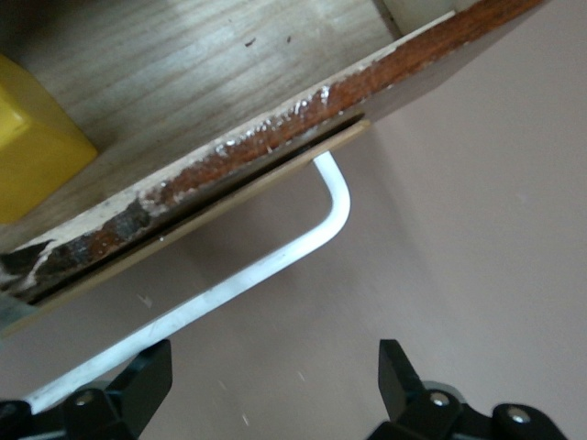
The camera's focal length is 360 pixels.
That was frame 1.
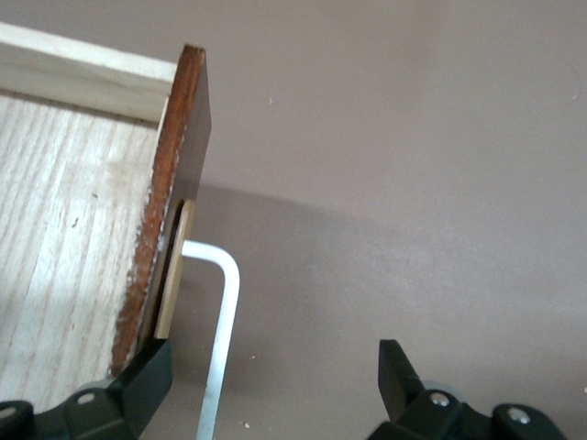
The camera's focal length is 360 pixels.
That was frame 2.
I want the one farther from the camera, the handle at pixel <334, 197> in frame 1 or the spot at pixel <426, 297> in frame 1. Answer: The spot at pixel <426, 297> in frame 1.
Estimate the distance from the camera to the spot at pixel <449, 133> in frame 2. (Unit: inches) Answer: 13.8 in.
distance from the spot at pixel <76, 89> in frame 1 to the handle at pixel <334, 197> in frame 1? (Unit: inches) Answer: 6.6 in.
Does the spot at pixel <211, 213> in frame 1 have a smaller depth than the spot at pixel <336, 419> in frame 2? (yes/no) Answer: Yes.
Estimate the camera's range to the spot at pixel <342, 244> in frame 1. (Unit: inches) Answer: 11.1 in.
